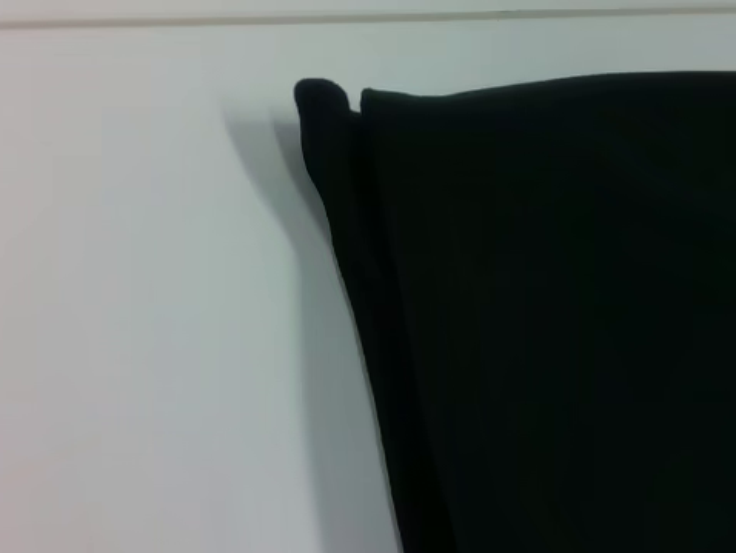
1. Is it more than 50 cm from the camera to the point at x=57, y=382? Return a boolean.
False
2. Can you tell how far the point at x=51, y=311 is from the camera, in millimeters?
Its depth is about 235 mm.
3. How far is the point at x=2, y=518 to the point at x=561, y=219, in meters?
About 0.170 m apart.
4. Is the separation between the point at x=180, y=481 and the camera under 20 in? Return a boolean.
True
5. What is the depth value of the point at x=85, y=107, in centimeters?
27.5 cm from the camera.
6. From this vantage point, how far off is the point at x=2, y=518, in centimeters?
20.4 cm from the camera.
